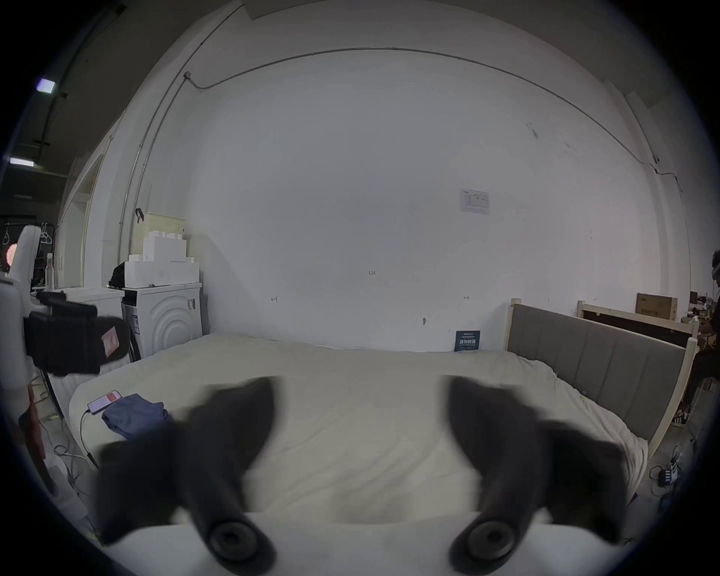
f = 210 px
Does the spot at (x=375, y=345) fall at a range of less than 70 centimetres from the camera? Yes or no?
no
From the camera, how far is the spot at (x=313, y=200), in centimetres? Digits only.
129.6
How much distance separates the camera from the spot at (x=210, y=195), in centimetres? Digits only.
136.2
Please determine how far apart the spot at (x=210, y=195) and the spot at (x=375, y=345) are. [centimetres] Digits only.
173.0
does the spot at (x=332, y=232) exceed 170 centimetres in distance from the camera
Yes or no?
no
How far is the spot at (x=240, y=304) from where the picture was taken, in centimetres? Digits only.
137.2
